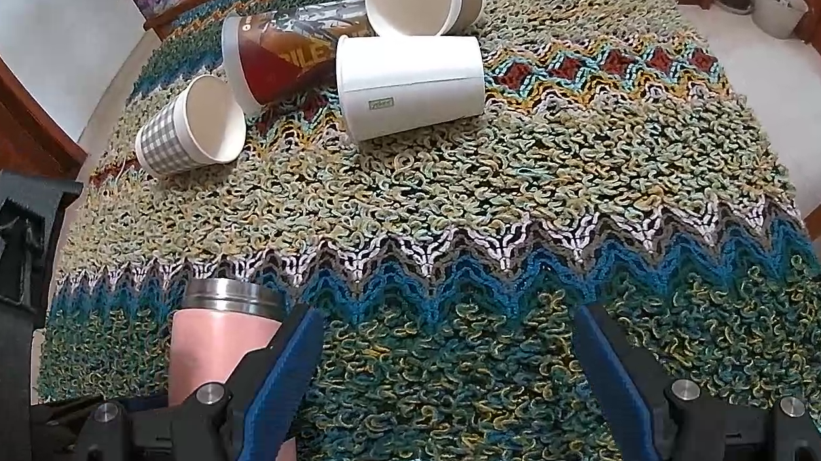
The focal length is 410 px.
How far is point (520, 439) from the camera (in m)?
0.16
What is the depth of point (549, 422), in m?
0.17
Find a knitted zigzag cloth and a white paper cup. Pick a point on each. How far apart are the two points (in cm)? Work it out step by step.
Knitted zigzag cloth: pixel (615, 174), depth ≈ 22.7 cm
White paper cup: pixel (394, 83), depth ≈ 22.2 cm
Gap in the image plane ≈ 14.0 cm
Depth gap = 22.7 − 22.2 = 0.5 cm
Straight-line distance = √(gap in the image plane² + depth gap²) = √(14.0² + 0.5²) = 14.0 cm
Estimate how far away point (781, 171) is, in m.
0.20
